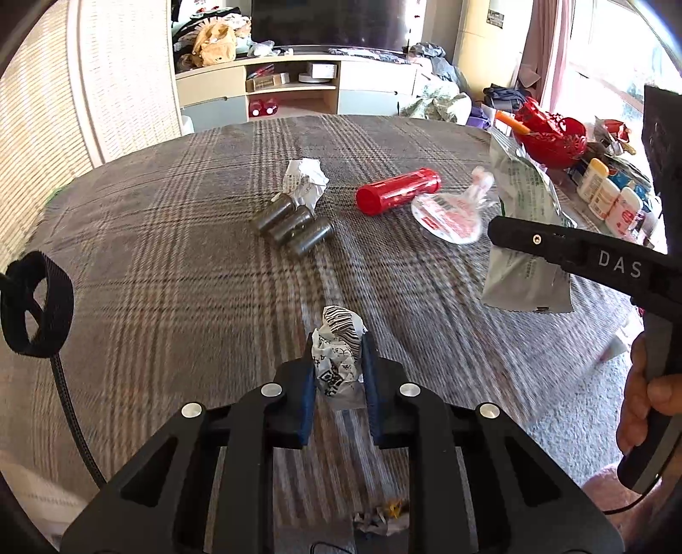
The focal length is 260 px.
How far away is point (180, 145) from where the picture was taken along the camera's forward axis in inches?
13.39

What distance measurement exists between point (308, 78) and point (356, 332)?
5.074ft

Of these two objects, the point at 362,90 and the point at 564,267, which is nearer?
the point at 564,267

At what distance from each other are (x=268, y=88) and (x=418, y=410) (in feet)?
5.104

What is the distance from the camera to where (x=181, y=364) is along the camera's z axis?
13.5cm

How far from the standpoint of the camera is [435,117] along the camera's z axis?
1.283 meters

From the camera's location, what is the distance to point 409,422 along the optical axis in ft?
0.218

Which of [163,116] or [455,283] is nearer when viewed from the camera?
[455,283]

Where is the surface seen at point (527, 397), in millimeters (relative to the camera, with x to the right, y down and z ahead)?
(127, 85, 133)

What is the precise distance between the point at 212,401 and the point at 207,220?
0.538 feet

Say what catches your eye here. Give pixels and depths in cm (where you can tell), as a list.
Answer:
- TV cabinet [299,85]: 117.1 cm
- clear pink-printed wrapper [454,211]
- plaid tablecloth [171,264]: 18.4 cm
- red openwork bowl [550,137]
- red tube [399,190]: 22.3 cm
- white crumpled paper [308,181]: 20.5 cm

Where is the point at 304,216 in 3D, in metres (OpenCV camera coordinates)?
(-0.031, -0.047, 0.208)

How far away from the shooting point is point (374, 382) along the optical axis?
0.272ft

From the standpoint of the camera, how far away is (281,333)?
0.157m

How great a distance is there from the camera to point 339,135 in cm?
36.2

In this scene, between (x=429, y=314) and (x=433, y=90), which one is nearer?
(x=429, y=314)

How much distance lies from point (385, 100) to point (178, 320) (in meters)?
1.585

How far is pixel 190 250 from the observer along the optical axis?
19.4 centimetres
